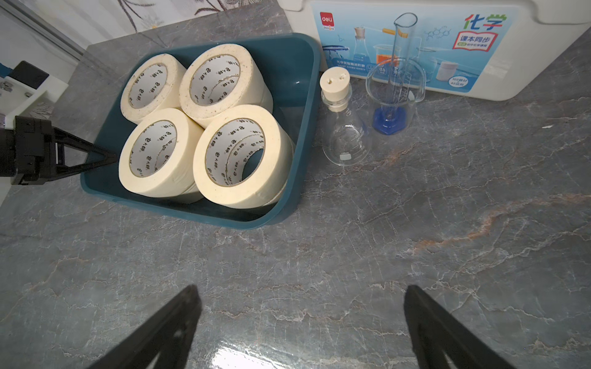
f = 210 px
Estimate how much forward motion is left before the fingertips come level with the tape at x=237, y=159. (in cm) The tape at x=237, y=159 is 20.8 centimetres ahead.
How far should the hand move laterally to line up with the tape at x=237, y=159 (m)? I'd say 0.089 metres left.
